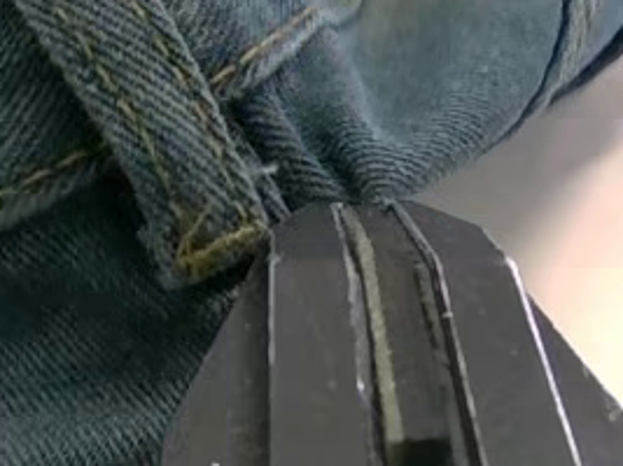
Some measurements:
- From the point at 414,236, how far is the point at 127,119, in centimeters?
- Around 3.2 cm.
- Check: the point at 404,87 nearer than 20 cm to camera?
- Yes.
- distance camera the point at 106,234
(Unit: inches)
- Around 4.0 in.
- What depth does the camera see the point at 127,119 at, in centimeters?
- Around 9.3 cm.
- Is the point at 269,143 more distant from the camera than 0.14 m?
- No.
